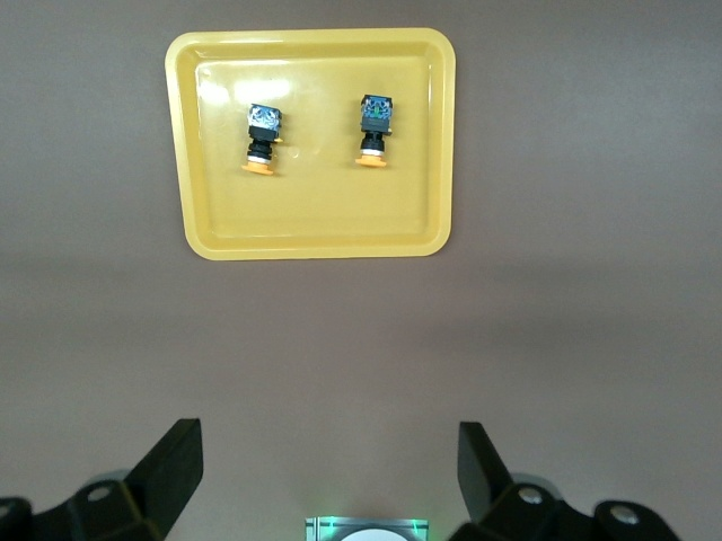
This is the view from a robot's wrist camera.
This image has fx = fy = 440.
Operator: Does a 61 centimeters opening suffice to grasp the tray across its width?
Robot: yes
